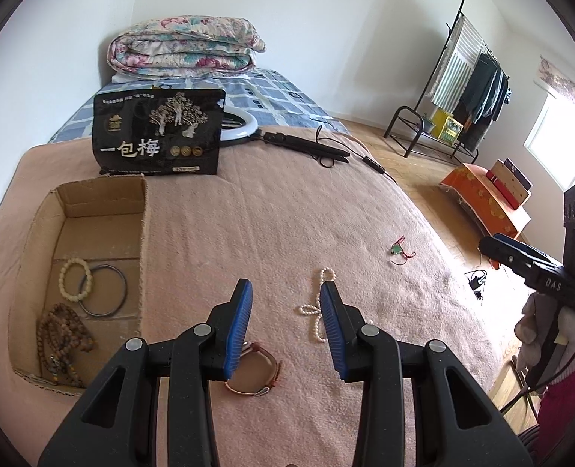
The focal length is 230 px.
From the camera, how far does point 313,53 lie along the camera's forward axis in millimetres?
1309

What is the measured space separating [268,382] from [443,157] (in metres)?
2.95

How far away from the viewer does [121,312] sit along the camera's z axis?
19.7 centimetres

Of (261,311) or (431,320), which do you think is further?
(431,320)

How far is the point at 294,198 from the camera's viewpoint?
40.4 centimetres

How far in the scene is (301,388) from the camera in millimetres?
207

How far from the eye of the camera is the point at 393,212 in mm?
464

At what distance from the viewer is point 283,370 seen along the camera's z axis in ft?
0.71

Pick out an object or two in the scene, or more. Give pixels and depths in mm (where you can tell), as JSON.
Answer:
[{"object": "pale bead bracelet", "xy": [76, 279]}, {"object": "pink blanket", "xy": [269, 224], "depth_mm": 347}, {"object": "blue checked sheet", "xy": [280, 94], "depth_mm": 896}, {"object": "dark bangle", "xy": [104, 294]}]

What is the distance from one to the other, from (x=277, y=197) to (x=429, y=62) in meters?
2.40

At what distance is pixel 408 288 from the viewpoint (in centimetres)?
33.9

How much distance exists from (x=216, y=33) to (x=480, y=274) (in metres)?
1.80

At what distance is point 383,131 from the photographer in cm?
200.3

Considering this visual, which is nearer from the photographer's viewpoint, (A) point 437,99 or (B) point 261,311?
(B) point 261,311

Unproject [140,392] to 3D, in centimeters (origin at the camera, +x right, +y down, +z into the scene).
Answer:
(-4.6, 5.1, 4.9)

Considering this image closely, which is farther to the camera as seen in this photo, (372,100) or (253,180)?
(372,100)

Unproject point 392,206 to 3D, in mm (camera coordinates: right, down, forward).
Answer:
(236, -60, 479)

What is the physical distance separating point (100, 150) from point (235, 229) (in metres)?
0.28
